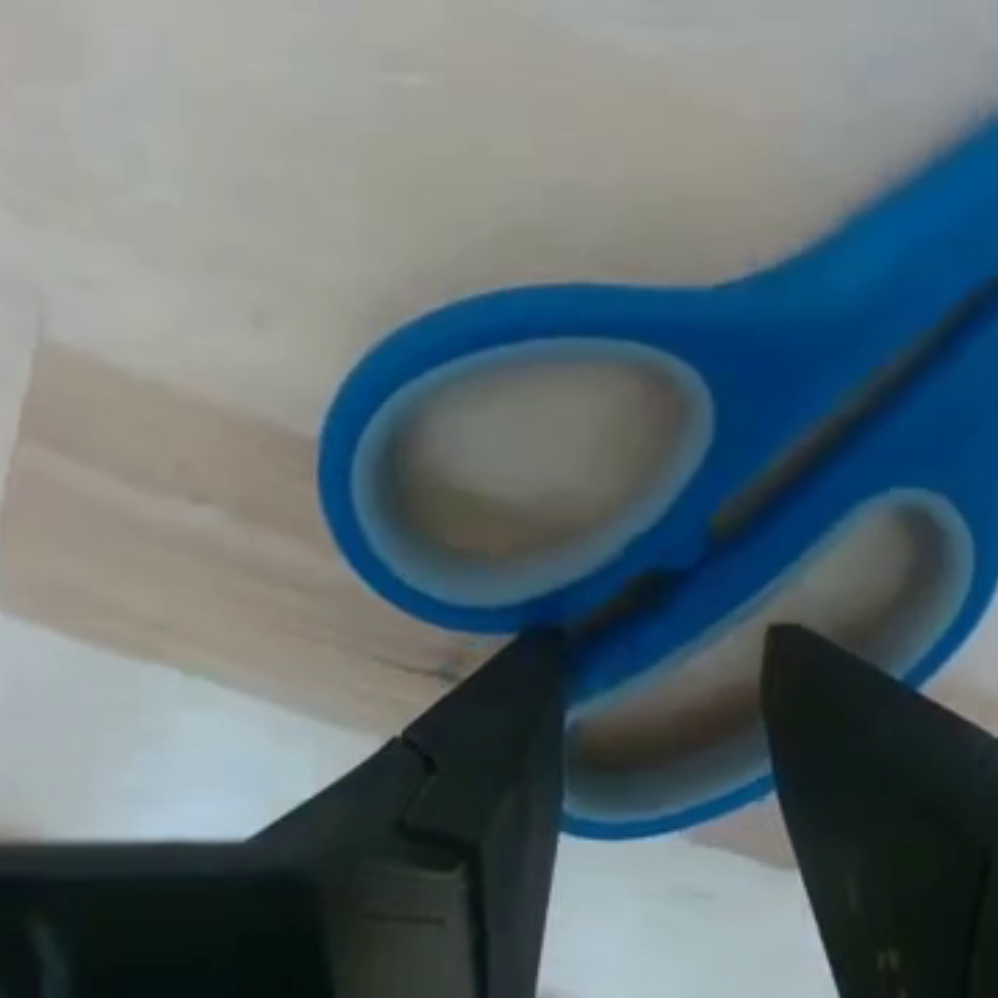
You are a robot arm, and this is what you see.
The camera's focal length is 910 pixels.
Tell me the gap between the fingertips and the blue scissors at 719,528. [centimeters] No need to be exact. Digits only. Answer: 2
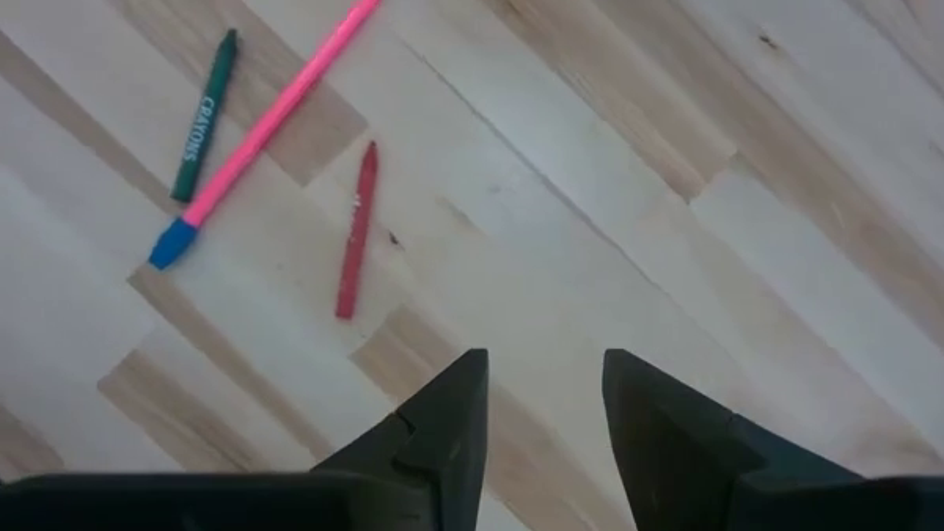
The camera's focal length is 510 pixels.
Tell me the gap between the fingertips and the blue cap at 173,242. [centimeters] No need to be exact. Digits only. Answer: 21
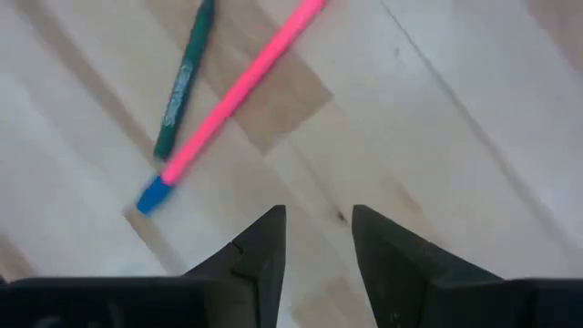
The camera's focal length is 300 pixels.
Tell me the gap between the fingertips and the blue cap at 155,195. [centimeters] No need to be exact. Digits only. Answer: 9
